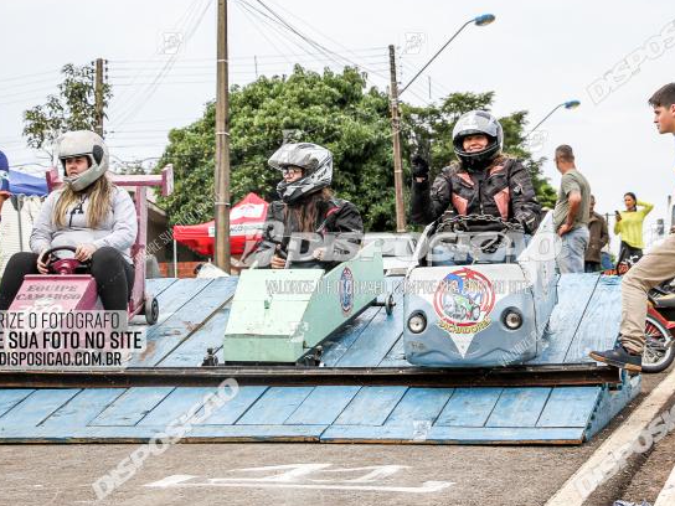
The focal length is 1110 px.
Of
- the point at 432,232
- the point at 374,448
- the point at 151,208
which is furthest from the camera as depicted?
the point at 151,208

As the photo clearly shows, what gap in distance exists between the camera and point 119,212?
970cm

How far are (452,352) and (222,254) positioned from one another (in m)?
18.1

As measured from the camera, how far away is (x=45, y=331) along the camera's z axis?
924 centimetres

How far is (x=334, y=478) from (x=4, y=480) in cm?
191

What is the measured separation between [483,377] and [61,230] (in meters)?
3.95

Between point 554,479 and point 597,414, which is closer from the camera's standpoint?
point 554,479

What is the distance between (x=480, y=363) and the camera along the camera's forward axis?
8.10 m

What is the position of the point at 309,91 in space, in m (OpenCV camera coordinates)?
(-1.08, -6.35, 43.71)

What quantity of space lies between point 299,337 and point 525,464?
2839 mm

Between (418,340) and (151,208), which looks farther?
(151,208)

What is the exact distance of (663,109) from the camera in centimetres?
846

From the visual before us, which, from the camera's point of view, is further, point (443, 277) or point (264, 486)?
point (443, 277)

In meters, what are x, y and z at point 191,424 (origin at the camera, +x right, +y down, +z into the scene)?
(-1.05, 1.24, 8.04)

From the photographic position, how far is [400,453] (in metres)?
7.04

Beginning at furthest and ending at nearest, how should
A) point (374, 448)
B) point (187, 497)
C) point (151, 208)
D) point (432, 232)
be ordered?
point (151, 208), point (432, 232), point (374, 448), point (187, 497)

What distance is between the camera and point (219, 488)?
19.5 ft

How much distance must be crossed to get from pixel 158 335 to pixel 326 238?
6.13ft

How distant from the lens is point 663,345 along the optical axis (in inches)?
456

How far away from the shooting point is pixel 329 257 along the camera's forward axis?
9449mm

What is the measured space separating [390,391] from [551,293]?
165cm

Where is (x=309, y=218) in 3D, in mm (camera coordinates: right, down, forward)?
(-244, -300, 9803)

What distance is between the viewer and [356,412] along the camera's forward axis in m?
7.97
